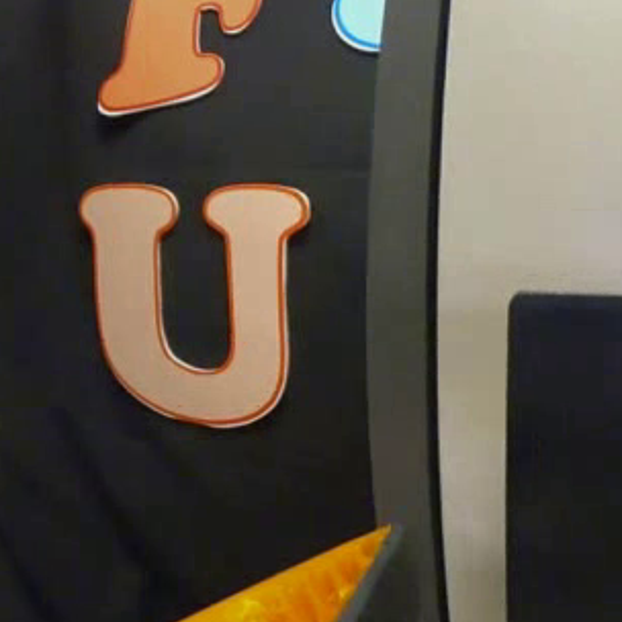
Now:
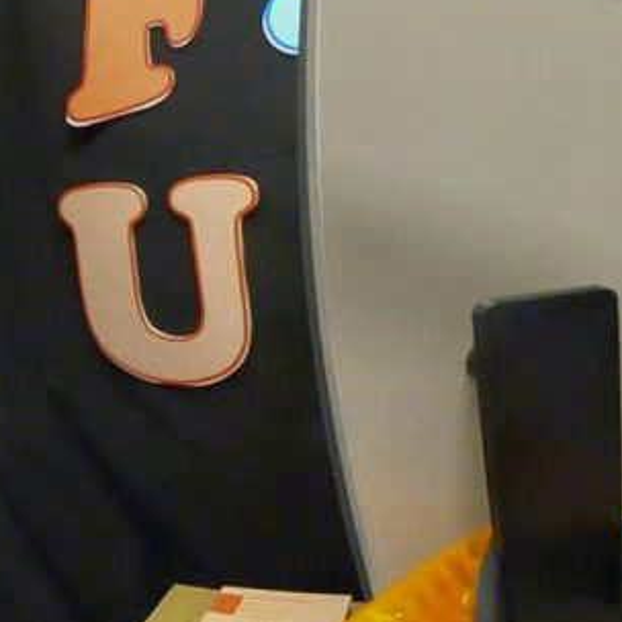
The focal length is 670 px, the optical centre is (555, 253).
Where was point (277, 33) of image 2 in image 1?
[349, 26]
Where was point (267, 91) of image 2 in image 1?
[331, 90]
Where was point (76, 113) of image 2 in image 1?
[110, 101]
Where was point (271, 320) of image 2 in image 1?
[313, 358]
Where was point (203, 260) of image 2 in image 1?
[238, 283]
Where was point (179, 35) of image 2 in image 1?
[233, 21]
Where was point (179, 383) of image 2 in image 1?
[198, 422]
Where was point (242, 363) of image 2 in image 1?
[274, 406]
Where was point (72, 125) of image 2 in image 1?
[104, 115]
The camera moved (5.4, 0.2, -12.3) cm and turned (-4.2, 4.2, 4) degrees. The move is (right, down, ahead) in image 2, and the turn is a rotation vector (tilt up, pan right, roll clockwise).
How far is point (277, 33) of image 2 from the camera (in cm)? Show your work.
In image 1: (349, 26)
Lens distortion: too large to triangulate
Depth by eye ≈ 76.5 cm
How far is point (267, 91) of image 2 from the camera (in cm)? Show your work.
In image 1: (331, 90)
Lens distortion: too large to triangulate
Depth by eye ≈ 76.8 cm
